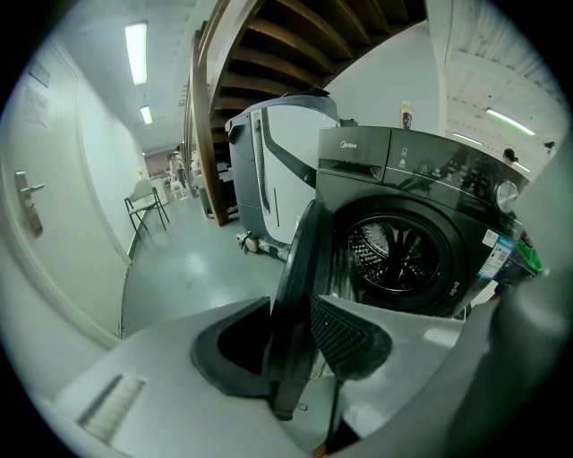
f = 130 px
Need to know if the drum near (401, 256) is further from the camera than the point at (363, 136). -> yes
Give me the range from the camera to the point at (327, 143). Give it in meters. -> Roughly 0.335 m from the viewpoint.
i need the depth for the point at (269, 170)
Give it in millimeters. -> That's 663 mm.
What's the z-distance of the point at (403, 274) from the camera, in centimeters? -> 60.1 cm.
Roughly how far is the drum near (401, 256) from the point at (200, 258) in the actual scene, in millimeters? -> Estimated: 1527 mm.
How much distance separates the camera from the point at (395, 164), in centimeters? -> Looks like 23.3 cm.
